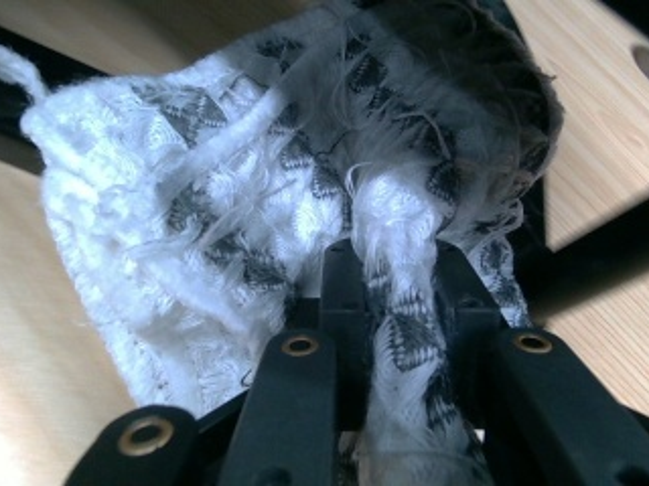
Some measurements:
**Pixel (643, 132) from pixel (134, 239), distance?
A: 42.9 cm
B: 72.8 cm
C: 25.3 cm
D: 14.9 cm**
C

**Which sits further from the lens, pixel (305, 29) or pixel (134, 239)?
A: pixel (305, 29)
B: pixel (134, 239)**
A

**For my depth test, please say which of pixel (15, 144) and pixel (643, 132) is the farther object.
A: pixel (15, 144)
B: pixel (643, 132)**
B

